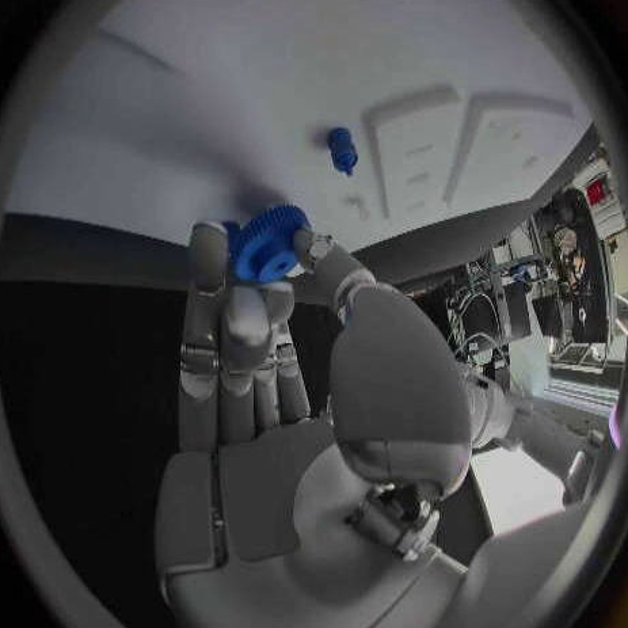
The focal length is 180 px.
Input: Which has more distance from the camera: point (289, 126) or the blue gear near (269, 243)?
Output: the blue gear near (269, 243)
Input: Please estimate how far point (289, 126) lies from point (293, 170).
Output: 3 centimeters
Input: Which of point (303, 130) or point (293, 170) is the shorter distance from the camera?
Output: point (303, 130)
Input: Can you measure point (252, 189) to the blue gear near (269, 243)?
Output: 3 centimeters
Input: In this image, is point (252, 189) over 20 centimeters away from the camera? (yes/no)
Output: no
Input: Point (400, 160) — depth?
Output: 9 centimeters
